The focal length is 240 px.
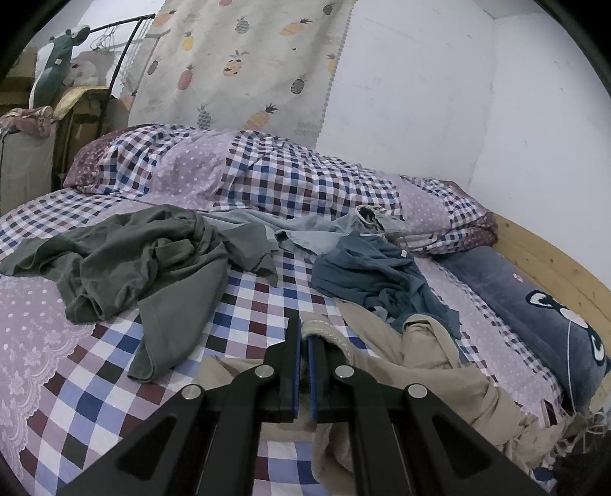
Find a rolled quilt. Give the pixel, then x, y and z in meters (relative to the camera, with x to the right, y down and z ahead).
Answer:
(290, 183), at (-0.032, -0.253, 0.698)

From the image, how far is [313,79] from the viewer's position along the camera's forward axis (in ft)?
2.999

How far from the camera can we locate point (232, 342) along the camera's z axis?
0.268 m

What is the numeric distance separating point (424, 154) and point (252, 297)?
1.309 metres

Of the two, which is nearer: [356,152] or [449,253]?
[449,253]

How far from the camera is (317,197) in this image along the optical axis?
72.3 centimetres

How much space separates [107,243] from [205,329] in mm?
196

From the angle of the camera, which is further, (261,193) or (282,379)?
(261,193)

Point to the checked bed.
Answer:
[96, 381]

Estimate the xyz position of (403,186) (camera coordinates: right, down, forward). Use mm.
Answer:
(427, -324, 867)

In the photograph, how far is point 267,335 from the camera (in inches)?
11.84

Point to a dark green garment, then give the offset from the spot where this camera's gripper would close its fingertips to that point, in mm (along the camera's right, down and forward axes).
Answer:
(152, 263), offset (-215, -37, 163)

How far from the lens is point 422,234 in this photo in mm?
836

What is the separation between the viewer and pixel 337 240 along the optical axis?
57.6cm

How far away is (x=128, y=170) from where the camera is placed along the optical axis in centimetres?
54.8

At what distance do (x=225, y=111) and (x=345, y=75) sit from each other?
0.648 m

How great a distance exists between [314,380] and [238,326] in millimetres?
239

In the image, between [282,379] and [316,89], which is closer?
[282,379]

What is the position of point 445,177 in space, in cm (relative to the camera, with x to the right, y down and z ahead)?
(90.9, -55.3, 119.9)

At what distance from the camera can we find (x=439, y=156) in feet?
3.738

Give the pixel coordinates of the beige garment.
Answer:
(431, 366)
